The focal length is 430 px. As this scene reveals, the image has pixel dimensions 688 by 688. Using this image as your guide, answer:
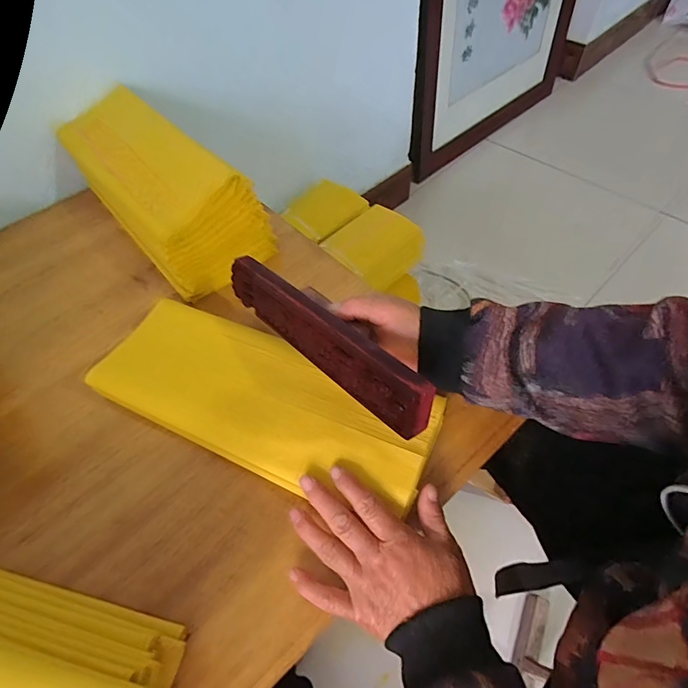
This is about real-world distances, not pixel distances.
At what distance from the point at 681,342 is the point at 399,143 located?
1.002m

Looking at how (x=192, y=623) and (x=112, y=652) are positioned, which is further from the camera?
(x=192, y=623)

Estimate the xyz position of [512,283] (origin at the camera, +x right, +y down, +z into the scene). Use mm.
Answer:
(429, -155, 1098)

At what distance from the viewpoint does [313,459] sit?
36.1 cm

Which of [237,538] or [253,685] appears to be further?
[237,538]

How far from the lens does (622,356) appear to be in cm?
28.8

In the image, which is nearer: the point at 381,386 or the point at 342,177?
the point at 381,386

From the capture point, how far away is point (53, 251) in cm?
55.9

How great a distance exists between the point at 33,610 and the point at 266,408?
0.684ft

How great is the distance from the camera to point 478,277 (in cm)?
109.6

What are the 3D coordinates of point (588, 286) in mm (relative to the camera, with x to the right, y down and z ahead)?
(705, -166, 1244)

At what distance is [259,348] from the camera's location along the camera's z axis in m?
0.426

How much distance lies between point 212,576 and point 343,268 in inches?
13.48

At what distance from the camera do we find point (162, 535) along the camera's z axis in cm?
36.2

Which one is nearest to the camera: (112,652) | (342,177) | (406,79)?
(112,652)

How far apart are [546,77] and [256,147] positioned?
108.9cm

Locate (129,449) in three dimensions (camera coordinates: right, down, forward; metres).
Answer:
(-0.203, 0.100, 0.409)

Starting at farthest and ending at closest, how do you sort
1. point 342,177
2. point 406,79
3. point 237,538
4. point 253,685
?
1. point 342,177
2. point 406,79
3. point 237,538
4. point 253,685

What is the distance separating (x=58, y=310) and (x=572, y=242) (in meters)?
1.270

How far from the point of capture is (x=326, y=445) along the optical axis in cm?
36.7

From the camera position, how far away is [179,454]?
40.2 cm

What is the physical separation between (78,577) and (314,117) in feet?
3.552

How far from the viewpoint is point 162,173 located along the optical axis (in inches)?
19.23
